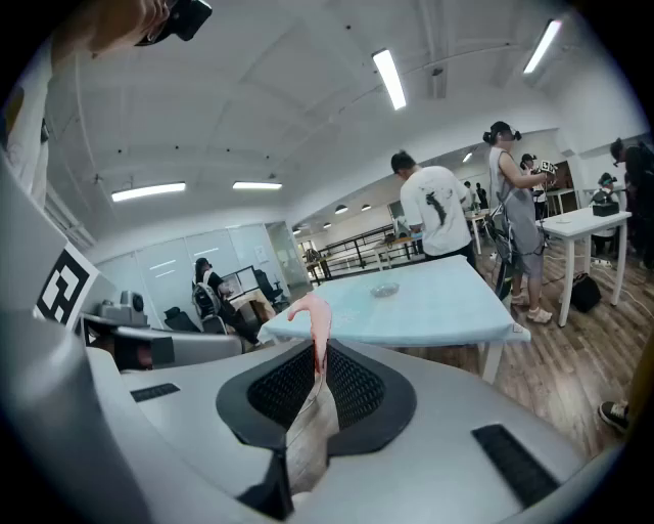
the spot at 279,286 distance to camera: 3852 millimeters
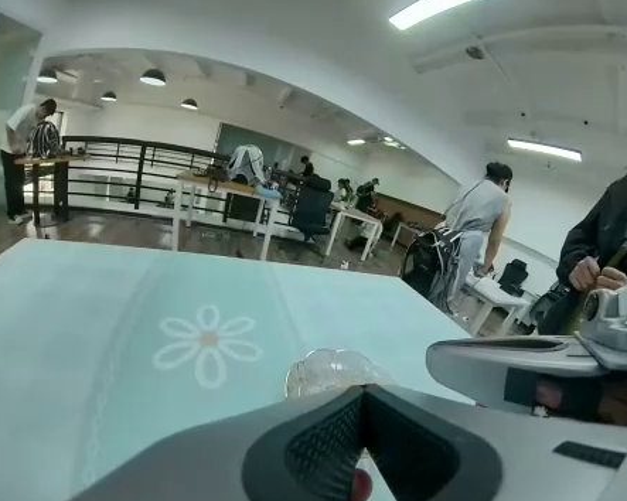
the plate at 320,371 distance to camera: 255 millimeters
